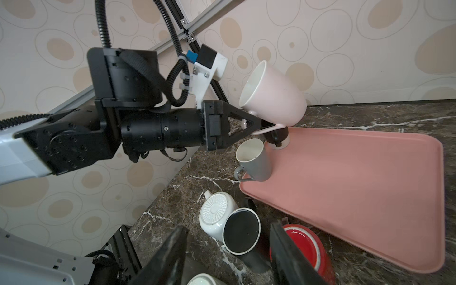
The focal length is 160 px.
The gap between the jaw tips and the grey mug at (254, 160) is about 30.9 centimeters.
Horizontally, the black mug at (279, 138) is offset from the gripper to the right.
The camera is separated from the black mug at (279, 138) by 44.9 centimeters.
